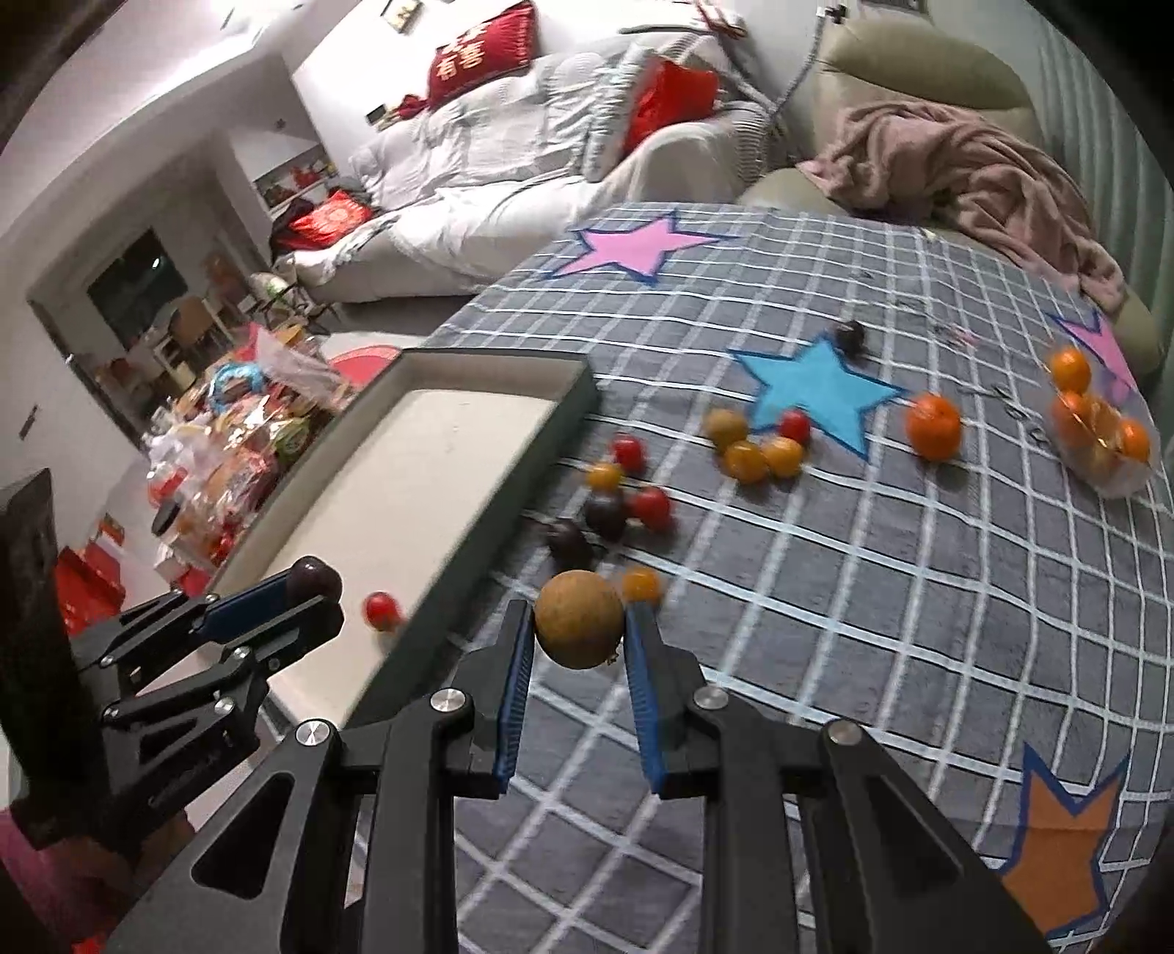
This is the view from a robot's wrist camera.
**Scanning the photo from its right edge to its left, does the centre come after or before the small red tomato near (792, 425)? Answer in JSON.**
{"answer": "after"}

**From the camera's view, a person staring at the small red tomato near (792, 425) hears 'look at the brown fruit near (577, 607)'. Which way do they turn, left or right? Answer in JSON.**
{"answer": "left"}

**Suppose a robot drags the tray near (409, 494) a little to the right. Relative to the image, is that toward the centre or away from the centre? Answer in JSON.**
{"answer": "toward the centre"}

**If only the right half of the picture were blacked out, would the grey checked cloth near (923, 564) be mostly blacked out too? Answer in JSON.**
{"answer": "yes"}

